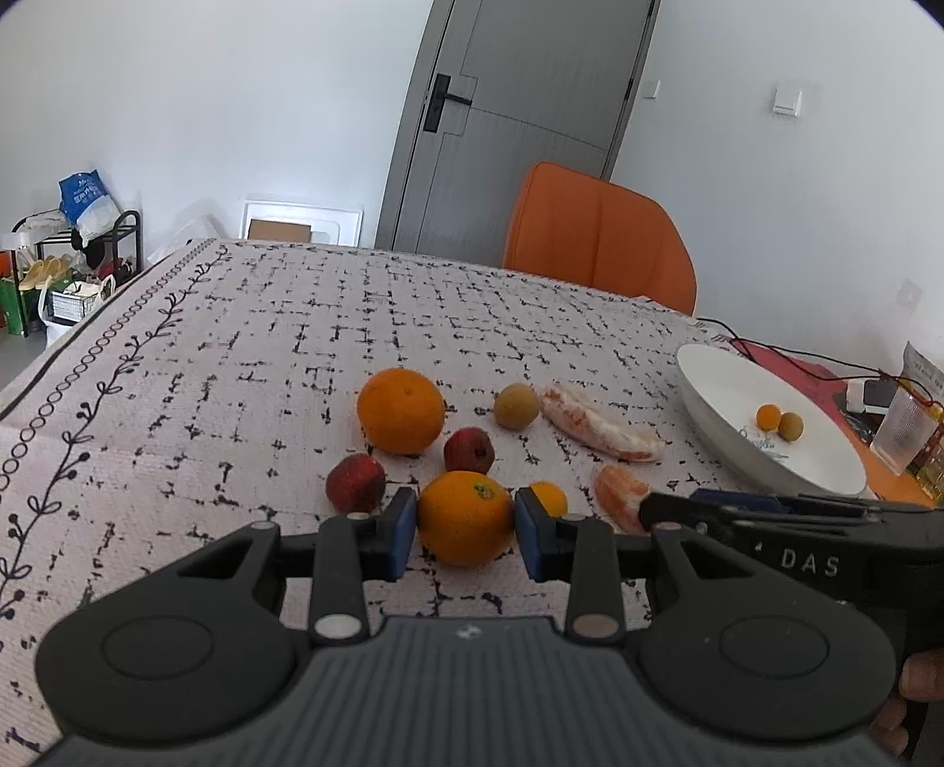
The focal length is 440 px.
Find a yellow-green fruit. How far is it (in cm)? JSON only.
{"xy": [516, 406], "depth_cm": 24.5}
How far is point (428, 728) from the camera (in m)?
0.04
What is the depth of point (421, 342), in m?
0.31
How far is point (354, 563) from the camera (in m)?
0.08
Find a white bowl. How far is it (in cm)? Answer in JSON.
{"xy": [725, 390], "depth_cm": 35.9}
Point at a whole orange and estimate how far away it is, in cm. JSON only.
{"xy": [401, 408], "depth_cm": 19.6}
